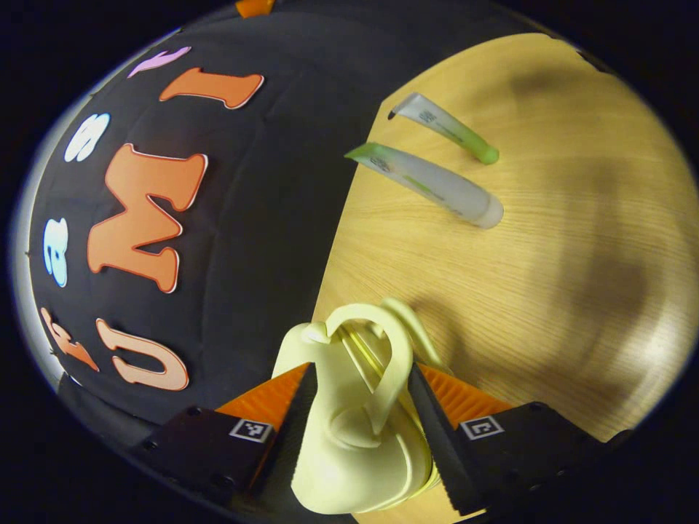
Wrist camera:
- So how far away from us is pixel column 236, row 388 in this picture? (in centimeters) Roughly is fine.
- 60 cm.
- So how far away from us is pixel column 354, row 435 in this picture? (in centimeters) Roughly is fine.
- 12 cm.
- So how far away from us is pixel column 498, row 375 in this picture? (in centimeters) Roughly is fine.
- 17 cm.
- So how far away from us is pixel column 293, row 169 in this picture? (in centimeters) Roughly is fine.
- 53 cm.
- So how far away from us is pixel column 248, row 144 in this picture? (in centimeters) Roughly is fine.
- 46 cm.
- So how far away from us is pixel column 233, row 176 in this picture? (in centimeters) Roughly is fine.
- 47 cm.
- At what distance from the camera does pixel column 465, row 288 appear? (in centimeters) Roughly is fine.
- 24 cm.
